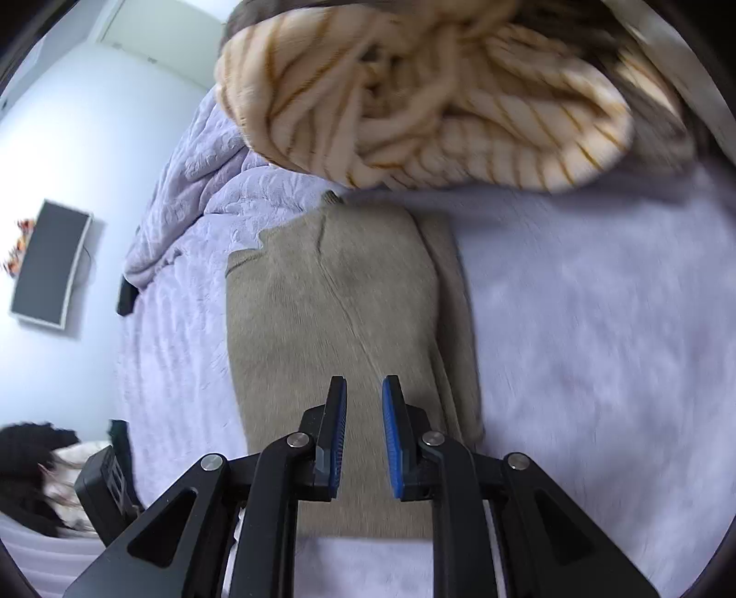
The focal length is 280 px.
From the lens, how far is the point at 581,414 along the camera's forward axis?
0.400 feet

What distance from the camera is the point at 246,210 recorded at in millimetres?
375

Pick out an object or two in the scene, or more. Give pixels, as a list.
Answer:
- dark screen (48, 264)

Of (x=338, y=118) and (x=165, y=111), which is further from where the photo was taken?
(x=165, y=111)

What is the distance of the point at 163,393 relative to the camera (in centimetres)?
43.8

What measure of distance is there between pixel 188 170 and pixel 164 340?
1.120ft

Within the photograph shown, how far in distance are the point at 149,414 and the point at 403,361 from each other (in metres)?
0.635

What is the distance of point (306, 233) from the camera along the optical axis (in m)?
0.213

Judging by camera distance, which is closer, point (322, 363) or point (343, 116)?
point (343, 116)

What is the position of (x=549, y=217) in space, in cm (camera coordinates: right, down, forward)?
(12.3, -6.3, 15.0)

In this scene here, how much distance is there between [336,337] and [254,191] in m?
0.274

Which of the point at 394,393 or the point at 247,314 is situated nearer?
the point at 394,393

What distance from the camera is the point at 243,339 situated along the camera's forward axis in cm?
22.2

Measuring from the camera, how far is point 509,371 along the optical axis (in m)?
0.155

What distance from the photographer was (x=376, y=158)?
166 millimetres

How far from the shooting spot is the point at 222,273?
1.199 ft

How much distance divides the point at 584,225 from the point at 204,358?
0.447 meters

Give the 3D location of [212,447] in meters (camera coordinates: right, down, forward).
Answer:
(-0.205, 0.183, 0.317)
